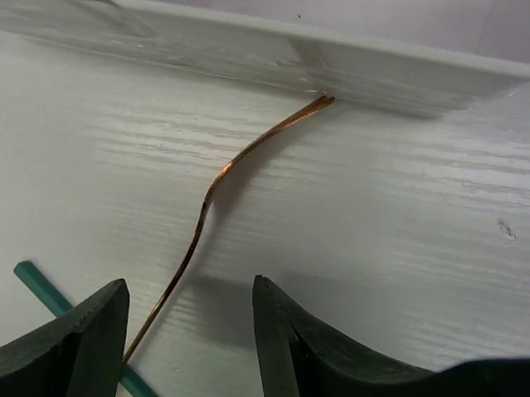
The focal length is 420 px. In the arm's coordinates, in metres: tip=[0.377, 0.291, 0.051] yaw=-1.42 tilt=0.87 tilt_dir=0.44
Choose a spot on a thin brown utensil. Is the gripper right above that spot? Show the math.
Thin brown utensil: at (209, 193)
Spot straight below the gripper: (207, 280)
Gap right in the picture ≈ 0.002 m
Gap up in the picture ≈ 0.034 m
Picture right, in the arm's axes = (cos(yaw), sin(yaw)) = (cos(-1.42), sin(-1.42)) = (0.150, -0.989)
Picture up, in the arm's axes = (-sin(yaw), cos(yaw)) = (0.989, 0.150)
Move = gap right × picture right + gap up × picture up = 0.002 × (0.150, -0.989) + 0.034 × (0.989, 0.150) = (0.034, 0.003) m
Target = tip + move = (0.377, 0.291) + (0.034, 0.003) = (0.411, 0.294) m
Distance to move = √(0.034² + 0.003²) = 0.034 m
Lined up (within 0.02 m)? 0.034 ≥ 0.02, so no
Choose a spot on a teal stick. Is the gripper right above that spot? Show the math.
Teal stick: at (50, 295)
Spot straight below the gripper: (207, 280)
Gap right in the picture ≈ -0.074 m
Gap up in the picture ≈ -0.009 m
Picture right, in the arm's axes = (cos(yaw), sin(yaw)) = (cos(-1.42), sin(-1.42)) = (0.150, -0.989)
Picture up, in the arm's axes = (-sin(yaw), cos(yaw)) = (0.989, 0.150)
Move = gap right × picture right + gap up × picture up = -0.074 × (0.150, -0.989) + (-0.009) × (0.989, 0.150) = (-0.020, 0.072) m
Target = tip + move = (0.377, 0.291) + (-0.020, 0.072) = (0.357, 0.363) m
Distance to move = √((-0.020)² + 0.072²) = 0.075 m
Lined up (within 0.02 m)? 0.075 ≥ 0.02, so no
